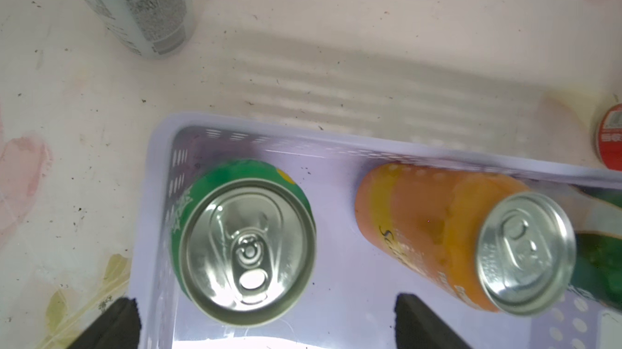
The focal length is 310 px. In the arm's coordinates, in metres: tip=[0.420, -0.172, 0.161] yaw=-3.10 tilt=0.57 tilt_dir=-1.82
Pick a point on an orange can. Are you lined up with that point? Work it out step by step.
Orange can: at (421, 207)
Spot straight below the gripper: (252, 278)
Error right in the picture ≈ 0.098 m
Error up in the picture ≈ 0.020 m
Picture right, in the arm's axes = (cos(yaw), sin(yaw)) = (cos(-3.10), sin(-3.10)) = (-0.999, -0.042)
Picture up, in the arm's axes = (-sin(yaw), cos(yaw)) = (0.042, -0.999)
Move = error right × picture right + error up × picture up = 0.098 × (-0.999, -0.042) + 0.020 × (0.042, -0.999) = (-0.097, -0.024) m
Goal = tip + move = (0.420, -0.172) + (-0.097, -0.024) = (0.323, -0.196) m
Distance to move = √((-0.097)² + (-0.024)²) = 0.100 m
Lined up (within 0.02 m)? 0.100 ≥ 0.02, so no
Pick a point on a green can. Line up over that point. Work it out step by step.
Green can: at (242, 230)
Spot straight below the gripper: (252, 278)
Error right in the picture ≈ -0.004 m
Error up in the picture ≈ 0.018 m
Picture right, in the arm's axes = (cos(yaw), sin(yaw)) = (cos(-3.10), sin(-3.10)) = (-0.999, -0.042)
Picture up, in the arm's axes = (-sin(yaw), cos(yaw)) = (0.042, -0.999)
Move = error right × picture right + error up × picture up = -0.004 × (-0.999, -0.042) + 0.018 × (0.042, -0.999) = (0.005, -0.018) m
Goal = tip + move = (0.420, -0.172) + (0.005, -0.018) = (0.425, -0.190) m
Distance to move = √(0.005² + (-0.018)²) = 0.019 m
Already lined up (within 0.02 m)? 0.019 < 0.02, so yes
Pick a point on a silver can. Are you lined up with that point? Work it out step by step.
Silver can: at (526, 250)
Spot straight below the gripper: (252, 278)
Error right in the picture ≈ 0.129 m
Error up in the picture ≈ 0.005 m
Picture right, in the arm's axes = (cos(yaw), sin(yaw)) = (cos(-3.10), sin(-3.10)) = (-0.999, -0.042)
Picture up, in the arm's axes = (-sin(yaw), cos(yaw)) = (0.042, -0.999)
Move = error right × picture right + error up × picture up = 0.129 × (-0.999, -0.042) + 0.005 × (0.042, -0.999) = (-0.129, -0.010) m
Goal = tip + move = (0.420, -0.172) + (-0.129, -0.010) = (0.291, -0.182) m
Distance to move = √((-0.129)² + (-0.010)²) = 0.129 m
Lined up (within 0.02 m)? 0.129 ≥ 0.02, so no
